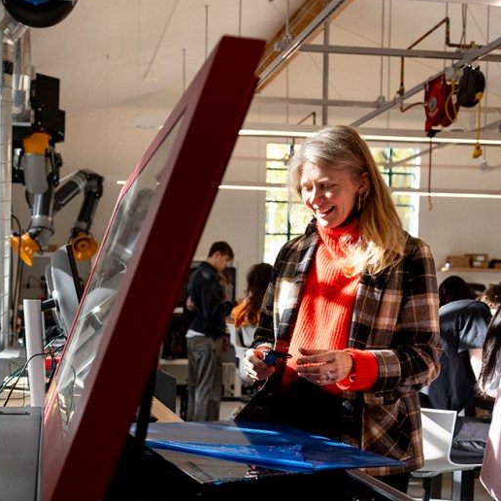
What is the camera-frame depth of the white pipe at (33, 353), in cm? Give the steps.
Edge pixels: (32, 298), (37, 407)
Actual span parallel to the image plane ≈ 29.1 cm
Apparent span = √((37 − 32)² + (407 − 298)²) = 109 px
Focal length ≈ 760 px
Depth = focal length × actual span / apparent span = 760 × 29.1 / 109 = 202.9 cm
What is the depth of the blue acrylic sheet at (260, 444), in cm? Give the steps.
Edge pixels: (154, 423), (400, 465)
Actual span parallel to the image plane ≈ 30.4 cm
Apparent span = √((400 − 154)² + (465 − 423)²) = 250 px
Depth = focal length × actual span / apparent span = 760 × 30.4 / 250 = 92.4 cm
